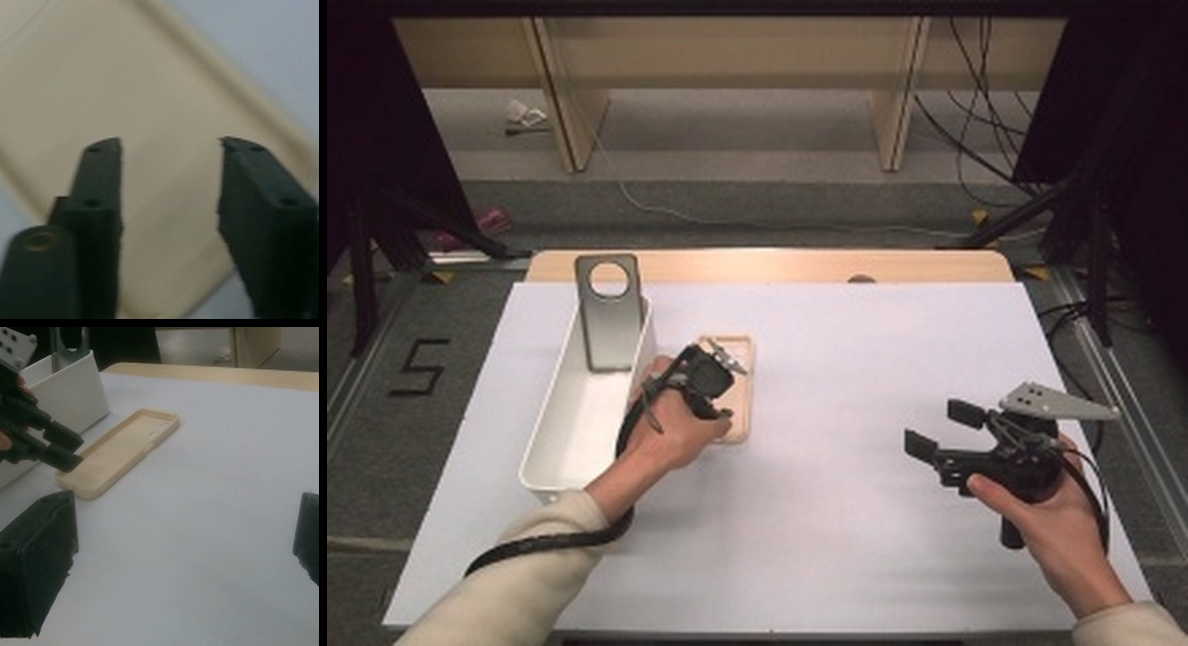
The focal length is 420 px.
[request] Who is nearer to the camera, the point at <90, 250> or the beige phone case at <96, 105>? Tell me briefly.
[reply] Looks like the point at <90, 250>.
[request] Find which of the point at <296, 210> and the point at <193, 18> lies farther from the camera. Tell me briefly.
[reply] That's the point at <193, 18>.
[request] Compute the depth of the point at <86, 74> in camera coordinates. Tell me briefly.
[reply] It's roughly 15.0 cm from the lens.
